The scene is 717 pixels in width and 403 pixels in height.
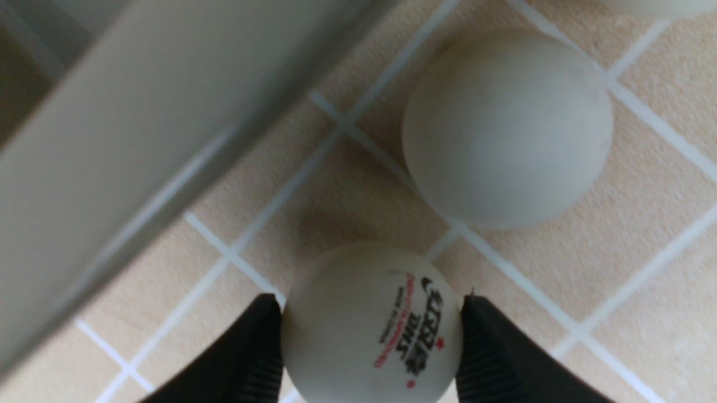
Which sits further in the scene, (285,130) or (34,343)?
(285,130)

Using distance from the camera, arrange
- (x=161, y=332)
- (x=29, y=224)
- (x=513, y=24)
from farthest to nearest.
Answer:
(x=161, y=332) → (x=513, y=24) → (x=29, y=224)

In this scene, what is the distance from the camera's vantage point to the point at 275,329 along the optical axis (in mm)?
107

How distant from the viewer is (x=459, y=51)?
9.5 centimetres

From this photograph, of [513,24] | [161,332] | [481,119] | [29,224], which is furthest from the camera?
[161,332]

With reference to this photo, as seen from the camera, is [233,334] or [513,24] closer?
[233,334]

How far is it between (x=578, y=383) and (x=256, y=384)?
55 millimetres

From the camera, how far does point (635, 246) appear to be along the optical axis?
0.12 metres

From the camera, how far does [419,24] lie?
0.401 ft

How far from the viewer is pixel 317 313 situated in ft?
0.33

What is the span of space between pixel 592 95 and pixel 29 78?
0.439 ft

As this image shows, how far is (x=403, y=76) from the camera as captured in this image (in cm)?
12.4

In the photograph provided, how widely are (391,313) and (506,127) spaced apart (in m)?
0.04

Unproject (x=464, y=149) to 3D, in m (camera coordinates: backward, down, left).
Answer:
(-0.090, -0.011, -0.018)

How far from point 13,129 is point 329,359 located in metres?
0.09

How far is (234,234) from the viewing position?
0.14m

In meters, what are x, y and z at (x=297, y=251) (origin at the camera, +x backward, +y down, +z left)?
(-0.134, 0.011, 0.017)

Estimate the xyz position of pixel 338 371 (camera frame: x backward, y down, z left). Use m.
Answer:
(-0.095, 0.031, 0.004)

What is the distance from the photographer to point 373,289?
9.9 cm

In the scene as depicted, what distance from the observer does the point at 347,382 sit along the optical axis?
0.310ft

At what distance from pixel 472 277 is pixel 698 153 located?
0.06m

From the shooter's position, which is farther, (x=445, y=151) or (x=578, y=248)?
(x=578, y=248)
